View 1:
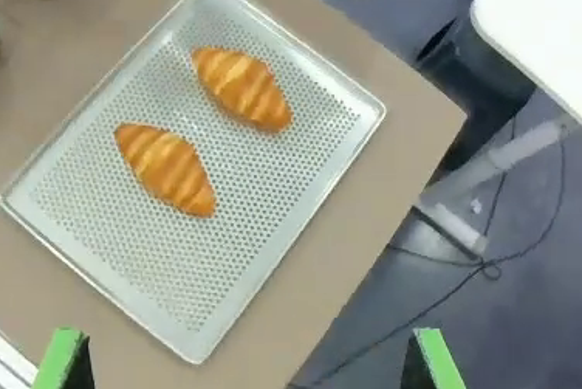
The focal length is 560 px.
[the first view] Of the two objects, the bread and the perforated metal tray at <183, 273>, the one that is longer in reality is the perforated metal tray.
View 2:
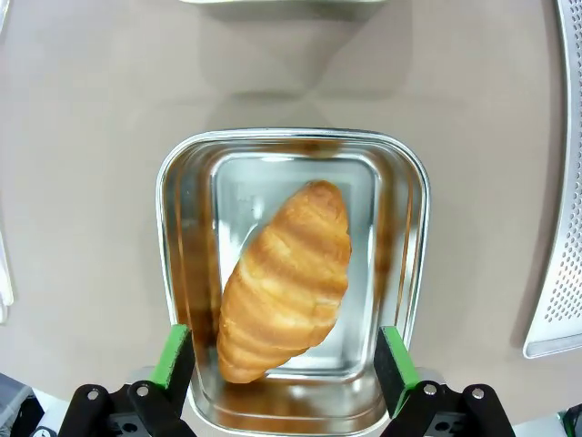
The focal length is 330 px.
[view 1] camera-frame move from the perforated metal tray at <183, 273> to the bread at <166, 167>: 16 millimeters left, 120 millimeters up and 19 millimeters back
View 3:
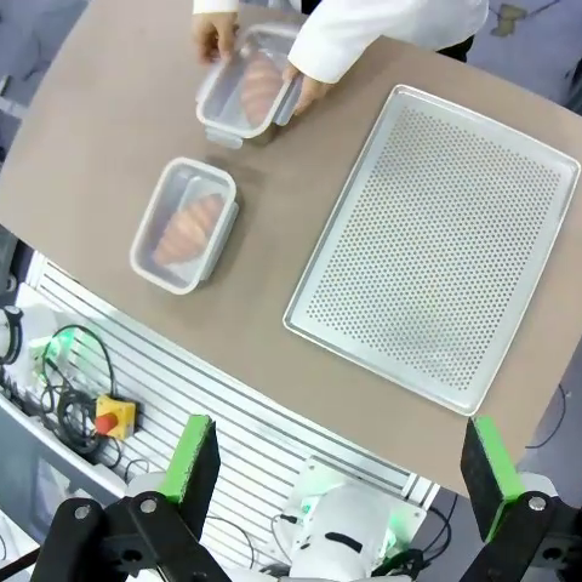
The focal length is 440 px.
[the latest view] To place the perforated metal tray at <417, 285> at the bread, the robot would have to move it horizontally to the left in the image.
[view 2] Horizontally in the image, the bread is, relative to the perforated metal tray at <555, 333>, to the left.
